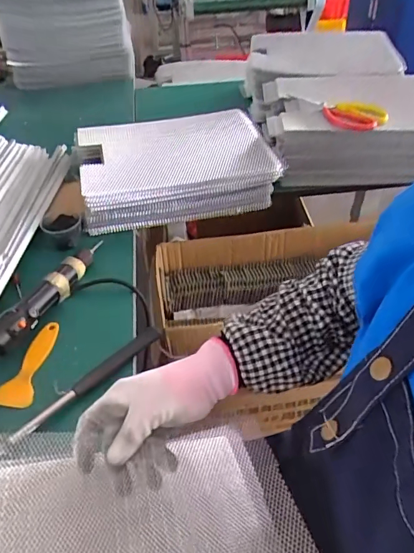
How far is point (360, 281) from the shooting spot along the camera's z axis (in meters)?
0.356

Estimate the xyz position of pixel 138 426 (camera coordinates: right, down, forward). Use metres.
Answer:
(-0.065, 0.142, 0.410)

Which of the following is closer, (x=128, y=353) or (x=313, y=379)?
(x=313, y=379)

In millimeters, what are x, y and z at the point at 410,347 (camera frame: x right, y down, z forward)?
(125, 44, 266)

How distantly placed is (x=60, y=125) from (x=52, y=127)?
27mm

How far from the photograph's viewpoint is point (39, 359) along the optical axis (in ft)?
1.826

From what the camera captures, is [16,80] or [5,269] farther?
[16,80]

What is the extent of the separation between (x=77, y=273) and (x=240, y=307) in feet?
1.259

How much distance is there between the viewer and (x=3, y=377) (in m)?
0.541

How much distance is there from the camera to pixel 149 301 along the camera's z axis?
0.905 m

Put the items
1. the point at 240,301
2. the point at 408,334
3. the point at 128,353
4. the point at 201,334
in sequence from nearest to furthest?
the point at 408,334
the point at 128,353
the point at 201,334
the point at 240,301

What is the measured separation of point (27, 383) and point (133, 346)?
135 mm

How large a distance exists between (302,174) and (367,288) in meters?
0.493

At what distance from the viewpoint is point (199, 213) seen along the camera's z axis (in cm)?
76.3

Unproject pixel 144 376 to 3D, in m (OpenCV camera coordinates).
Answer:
(-0.064, 0.102, 0.443)

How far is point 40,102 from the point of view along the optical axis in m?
1.118

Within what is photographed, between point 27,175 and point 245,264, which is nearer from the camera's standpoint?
point 27,175

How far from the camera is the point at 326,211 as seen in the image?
3.962ft

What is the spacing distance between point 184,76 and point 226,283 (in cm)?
53.8

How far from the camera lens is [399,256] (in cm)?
29.4

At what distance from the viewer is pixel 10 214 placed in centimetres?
70.8

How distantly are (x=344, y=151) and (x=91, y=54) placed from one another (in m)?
0.631

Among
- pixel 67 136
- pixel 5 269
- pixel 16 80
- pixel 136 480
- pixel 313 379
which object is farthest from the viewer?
pixel 67 136
